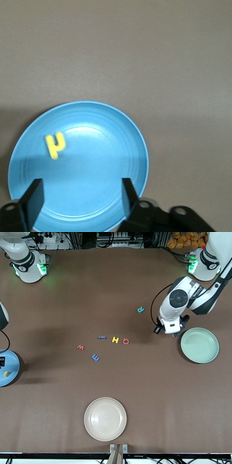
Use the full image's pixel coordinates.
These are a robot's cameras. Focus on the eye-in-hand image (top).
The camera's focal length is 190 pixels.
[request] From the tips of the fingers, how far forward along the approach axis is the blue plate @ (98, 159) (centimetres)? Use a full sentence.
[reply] The gripper's remaining advance to be level with the blue plate @ (98, 159) is 12.0 cm.
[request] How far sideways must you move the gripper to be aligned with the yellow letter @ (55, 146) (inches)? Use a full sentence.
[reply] The side-to-side move that centers the gripper on the yellow letter @ (55, 146) is 1.7 in to the left.
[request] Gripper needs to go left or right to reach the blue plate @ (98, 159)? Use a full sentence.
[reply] Measured against the claw, the blue plate @ (98, 159) lies right.
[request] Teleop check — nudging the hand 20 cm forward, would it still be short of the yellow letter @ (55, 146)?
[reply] no
